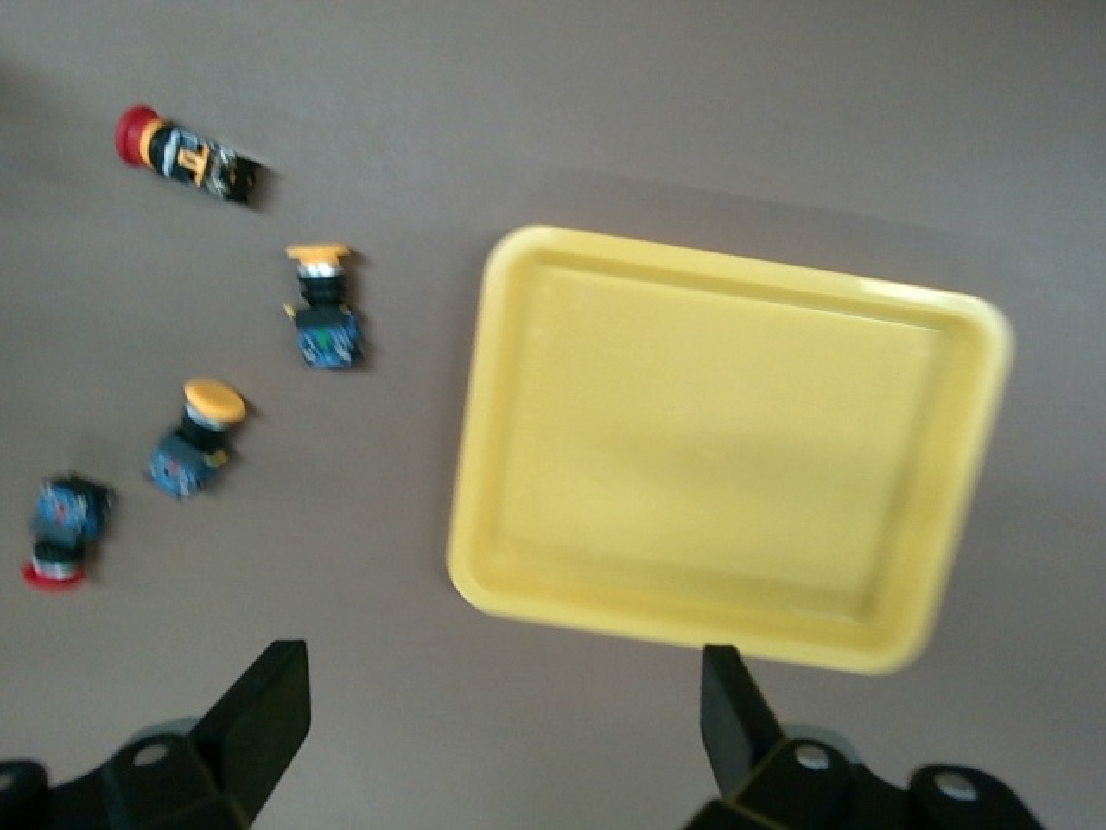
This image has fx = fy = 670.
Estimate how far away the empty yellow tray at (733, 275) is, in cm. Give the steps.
Real span ≈ 27.0 cm
Edges: (693, 646), (757, 259)
Span in the image = √((757 - 693)² + (646 - 259)²) = 392 px
Depth = focal length · real span / span in the image = 670 · 27.0 / 392 = 46.1 cm
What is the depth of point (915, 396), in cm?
45.4
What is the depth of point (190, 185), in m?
0.444
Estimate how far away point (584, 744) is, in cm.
52.2
